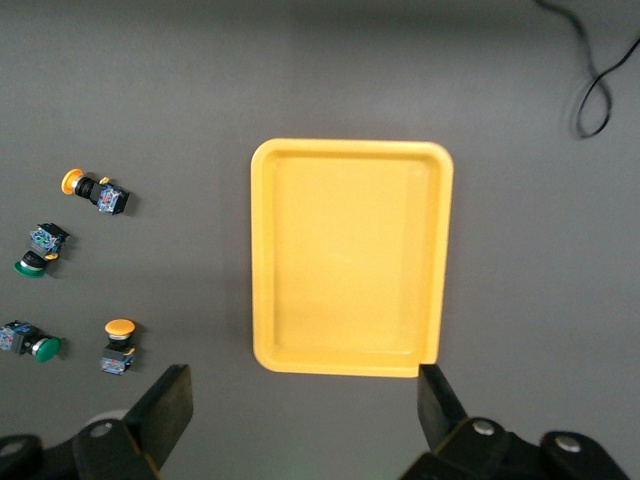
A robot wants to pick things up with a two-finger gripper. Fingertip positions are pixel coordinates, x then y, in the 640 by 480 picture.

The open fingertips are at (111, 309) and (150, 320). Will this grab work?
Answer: No

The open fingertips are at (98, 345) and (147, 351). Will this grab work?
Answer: Yes

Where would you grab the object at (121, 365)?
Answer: [[106, 340], [141, 348]]

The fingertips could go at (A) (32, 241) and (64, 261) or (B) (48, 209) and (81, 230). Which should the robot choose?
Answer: A

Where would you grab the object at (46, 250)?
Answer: [[23, 240], [72, 263]]

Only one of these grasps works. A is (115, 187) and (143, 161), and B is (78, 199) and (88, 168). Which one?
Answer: B

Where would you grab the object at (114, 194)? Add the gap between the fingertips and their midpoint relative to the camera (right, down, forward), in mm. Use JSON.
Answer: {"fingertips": [[96, 217], [112, 166]], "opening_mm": 81, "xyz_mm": [-318, -71, 558]}

